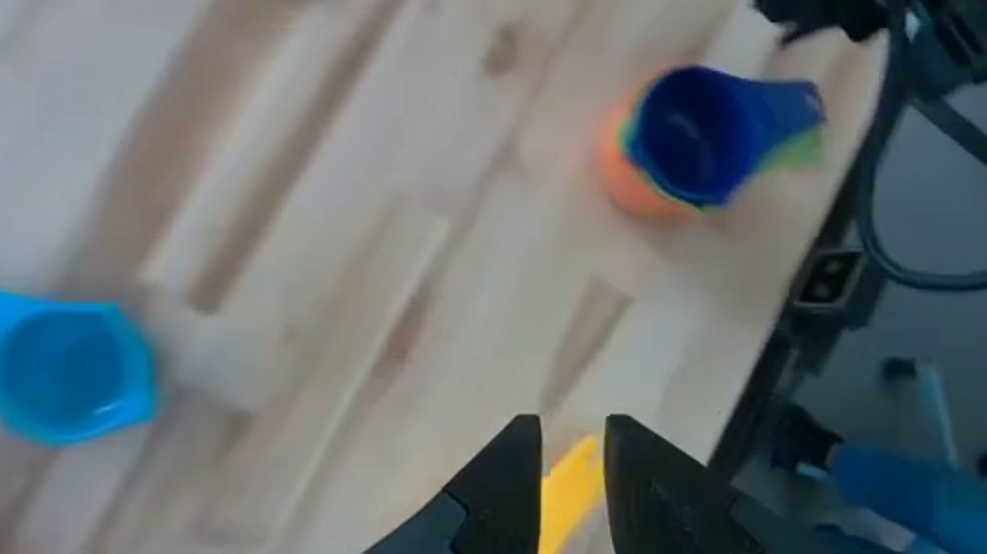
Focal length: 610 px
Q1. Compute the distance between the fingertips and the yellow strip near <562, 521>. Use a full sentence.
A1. The straight-line distance between the gripper tips and the yellow strip near <562, 521> is 252 millimetres.

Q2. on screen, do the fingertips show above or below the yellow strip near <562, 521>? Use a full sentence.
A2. The fingertips appear above the yellow strip near <562, 521> in the photo.

